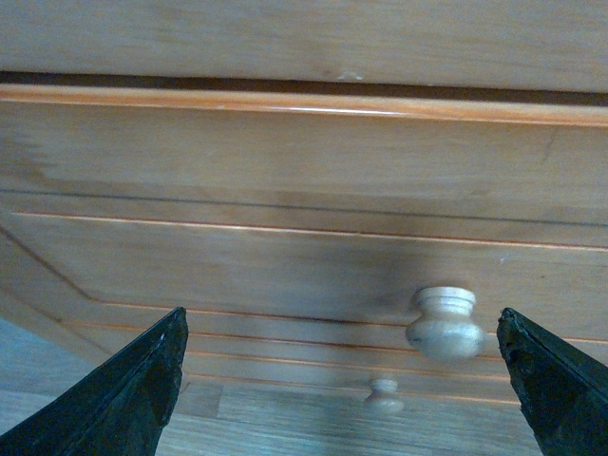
Q: Depth reading at the spot at [88, 200] (m)? Return JSON.
A: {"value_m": 0.097}
Q: Length of the straight line joining the knob at [446, 324] and the spot at [88, 200] (m)? Return JSON.
A: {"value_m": 0.103}
Q: how far away is the knob at [446, 324] from the camera in this shot
(in m) Return JSON.
A: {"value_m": 0.109}
Q: From the camera, how far is the spot at [332, 98] (m)? Return JSON.
A: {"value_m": 0.066}
Q: Figure out whether the spot at [358, 418] or the spot at [181, 229] is nearer the camera. Return JSON.
A: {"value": "spot at [181, 229]"}
Q: How far is the spot at [527, 285] from where the picture was taken (m)? Return JSON.
A: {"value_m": 0.112}
Q: What distance separates the spot at [275, 394] from the spot at [527, 285] (m)? Return JSON.
A: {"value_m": 0.352}
